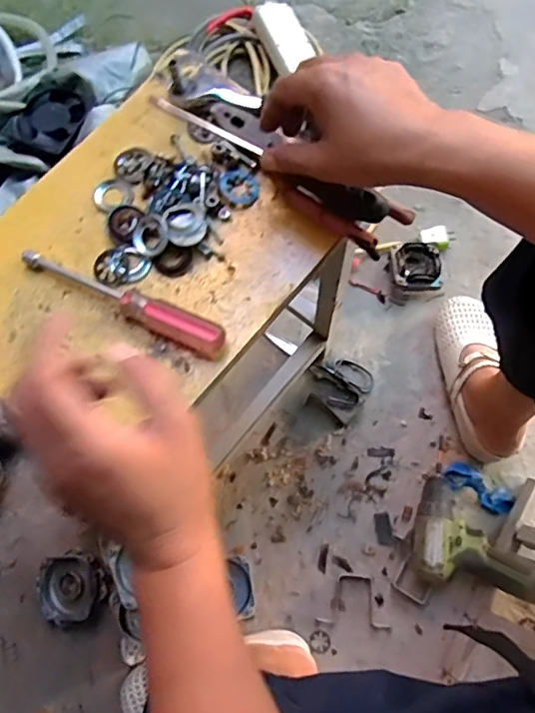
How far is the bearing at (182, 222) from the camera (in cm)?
44.4
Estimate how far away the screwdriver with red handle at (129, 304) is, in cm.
43.1
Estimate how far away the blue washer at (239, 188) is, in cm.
47.1
